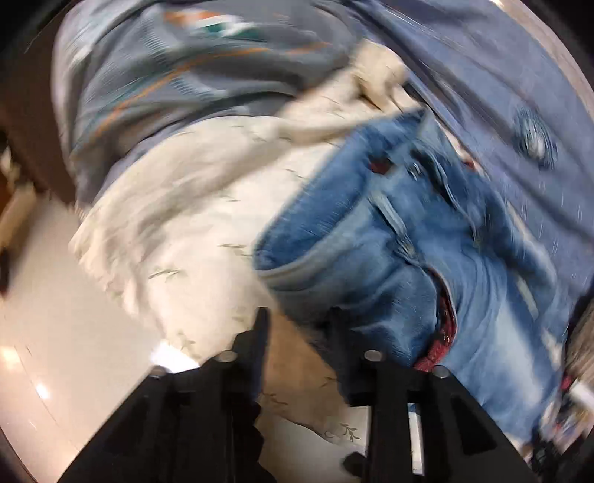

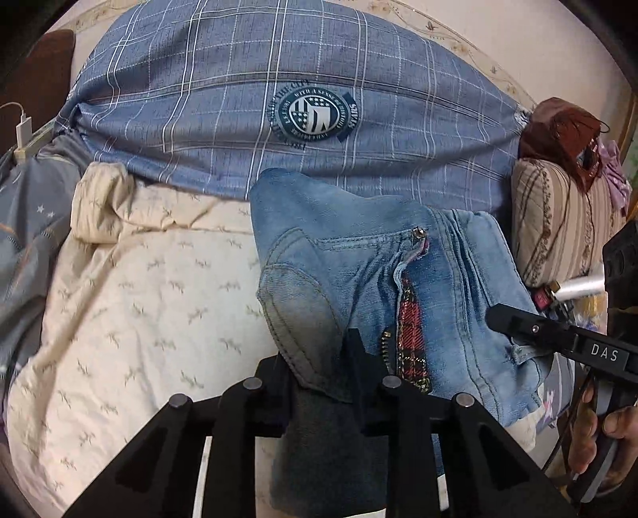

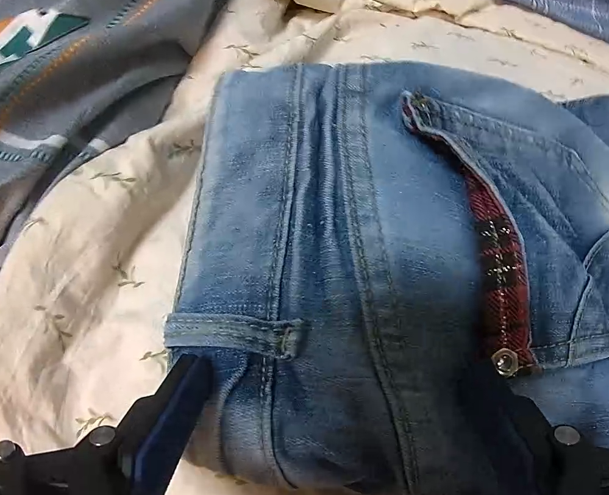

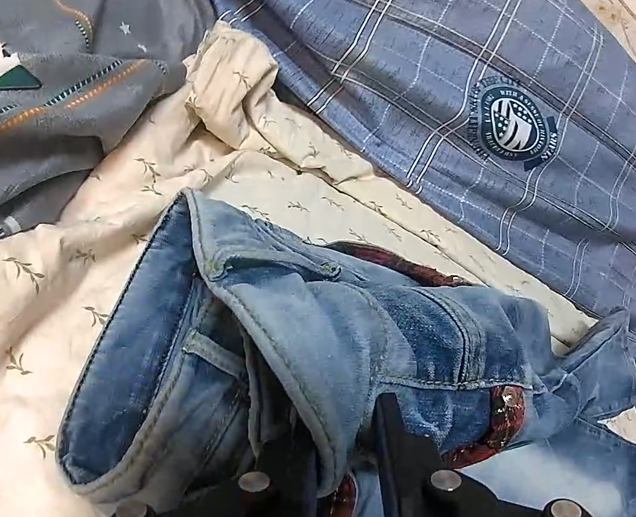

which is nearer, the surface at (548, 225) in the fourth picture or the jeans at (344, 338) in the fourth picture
jeans at (344, 338) in the fourth picture
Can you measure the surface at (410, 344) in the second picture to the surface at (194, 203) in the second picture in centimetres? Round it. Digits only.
37
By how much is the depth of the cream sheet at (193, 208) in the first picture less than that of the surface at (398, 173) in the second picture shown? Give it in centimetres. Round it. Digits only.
29
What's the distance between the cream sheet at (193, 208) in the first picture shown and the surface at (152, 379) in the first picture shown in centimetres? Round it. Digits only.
11
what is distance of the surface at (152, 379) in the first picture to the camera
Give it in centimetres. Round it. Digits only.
6
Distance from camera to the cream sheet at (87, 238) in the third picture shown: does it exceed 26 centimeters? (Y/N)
N
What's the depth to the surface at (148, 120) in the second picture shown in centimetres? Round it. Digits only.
27
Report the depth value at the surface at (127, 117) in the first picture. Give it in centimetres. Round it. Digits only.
10
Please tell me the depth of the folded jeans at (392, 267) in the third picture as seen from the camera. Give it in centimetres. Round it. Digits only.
11
